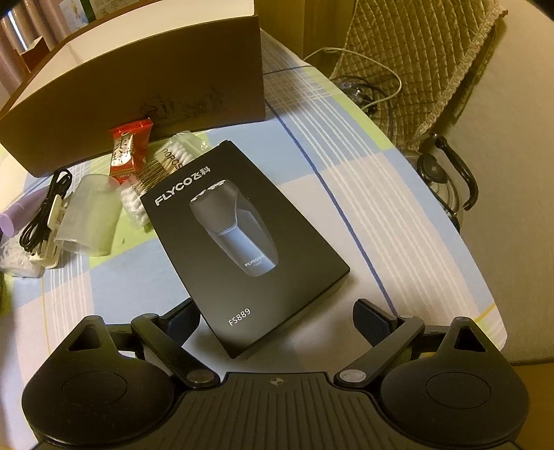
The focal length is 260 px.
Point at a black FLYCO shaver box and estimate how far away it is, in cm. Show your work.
Position in the image: (242, 249)
Edges: (181, 280), (291, 204)
Size in the image = sqrt((291 - 181)^2 + (280 - 204)^2) = 134 px
Actual size: about 7.3 cm
Distance = focal length * actual size / size in the image = 260 * 7.3 / 134 = 14.2 cm
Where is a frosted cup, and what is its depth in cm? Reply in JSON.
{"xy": [90, 215], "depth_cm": 18.8}
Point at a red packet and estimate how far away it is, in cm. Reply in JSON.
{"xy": [129, 148], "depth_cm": 20.4}
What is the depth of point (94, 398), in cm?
3.9
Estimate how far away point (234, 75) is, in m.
0.188
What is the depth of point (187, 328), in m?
0.118
